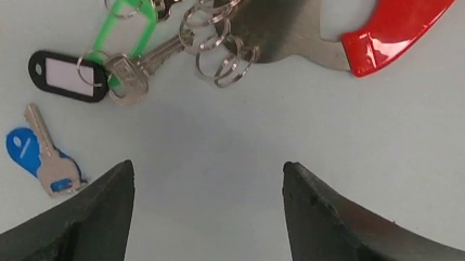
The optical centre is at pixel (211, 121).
Q1. From the gripper's fingertips, what is the position of the blue key, in inches? Axes: x forward, y right, z down.
A1. (3.2, -3.7, 0.1)

